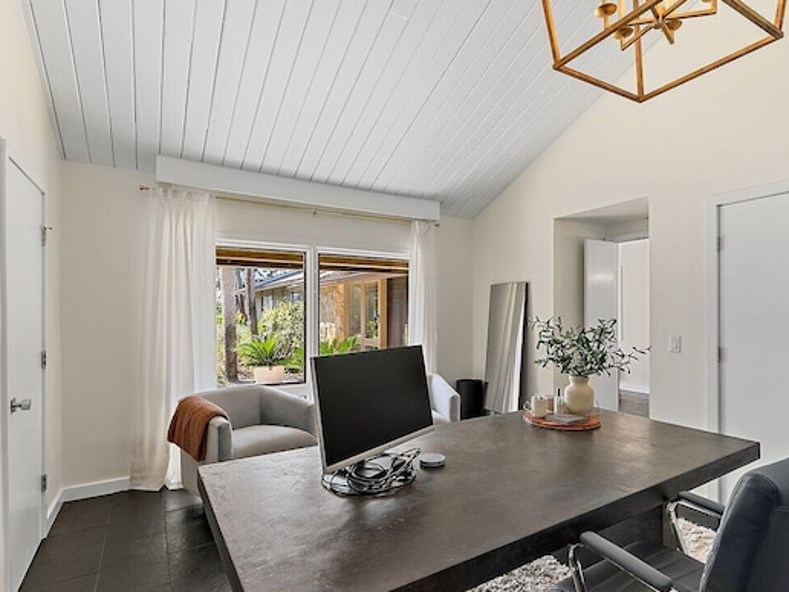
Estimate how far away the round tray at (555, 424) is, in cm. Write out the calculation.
Edges: (524, 420), (601, 423)
True size: about 34.9 cm
Size in pixels = sqrt((601 - 524)^2 + (423 - 420)^2) = 77 px
Focal length: about 480 px
Distance from the camera = focal length * true size / size in pixels = 480 * 34.9 / 77 = 217.6 cm
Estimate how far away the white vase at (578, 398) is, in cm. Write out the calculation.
Edges: (578, 375), (578, 415)
True size: about 18.7 cm
Size in pixels = 415 - 375 = 40 px
Distance from the camera = focal length * true size / size in pixels = 480 * 18.7 / 40 = 224.4 cm
